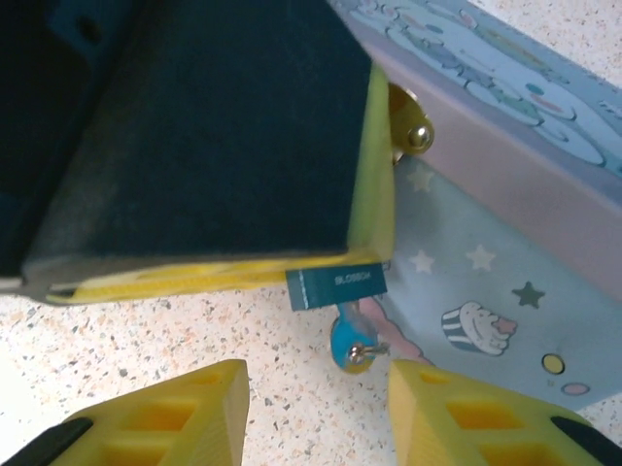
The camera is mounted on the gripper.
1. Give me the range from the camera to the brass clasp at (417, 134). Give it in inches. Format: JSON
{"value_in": 3.3}
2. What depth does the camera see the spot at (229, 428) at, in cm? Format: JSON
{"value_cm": 7.7}
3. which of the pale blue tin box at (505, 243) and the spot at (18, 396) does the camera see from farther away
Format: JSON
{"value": "spot at (18, 396)"}
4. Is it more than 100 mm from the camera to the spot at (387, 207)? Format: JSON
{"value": false}
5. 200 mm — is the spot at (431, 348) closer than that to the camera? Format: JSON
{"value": true}
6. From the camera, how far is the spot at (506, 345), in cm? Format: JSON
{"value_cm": 10.7}
